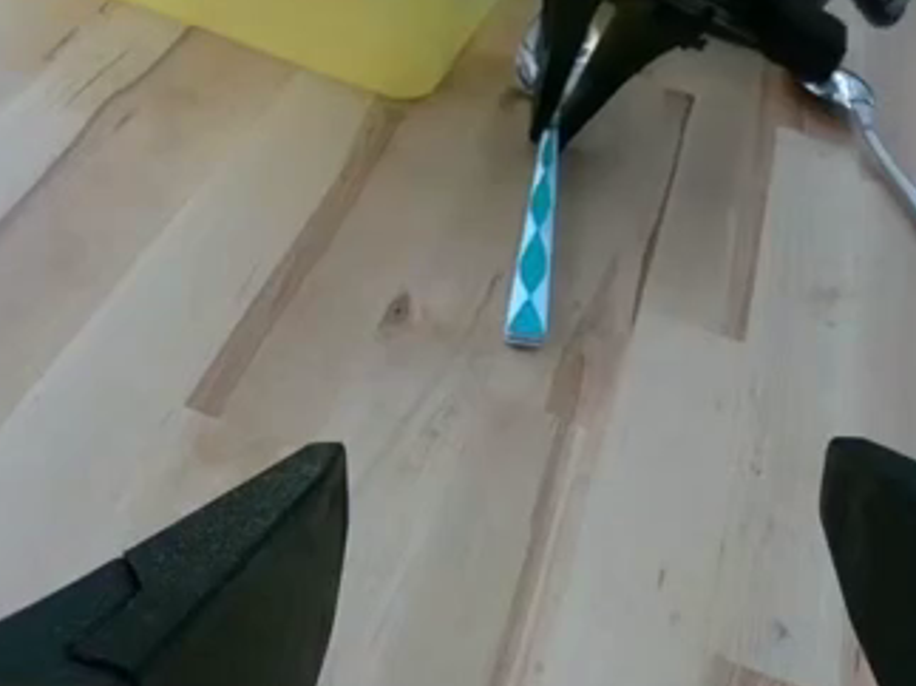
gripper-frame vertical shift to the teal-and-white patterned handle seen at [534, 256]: down by 4 centimetres
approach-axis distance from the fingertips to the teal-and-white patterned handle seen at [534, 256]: 24 centimetres
